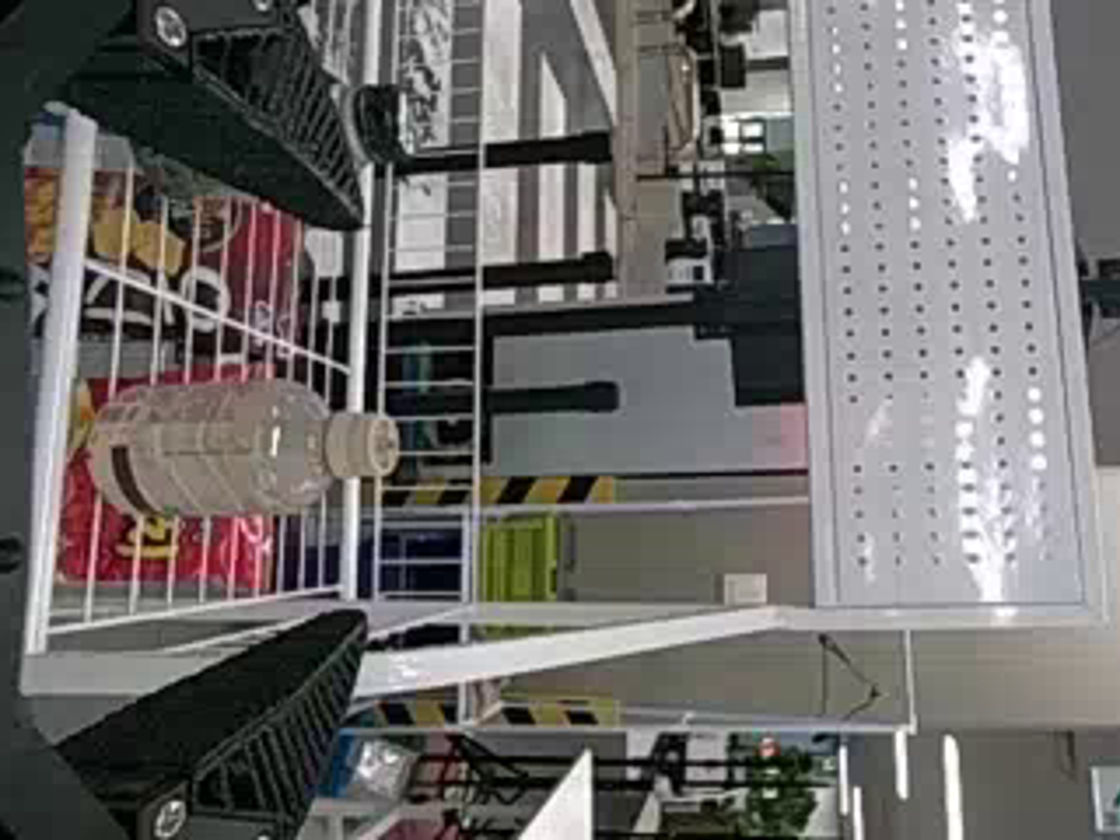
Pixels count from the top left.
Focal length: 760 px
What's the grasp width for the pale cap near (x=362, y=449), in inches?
I'd estimate 1.2 in.
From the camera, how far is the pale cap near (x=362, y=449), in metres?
Approximately 0.342 m.
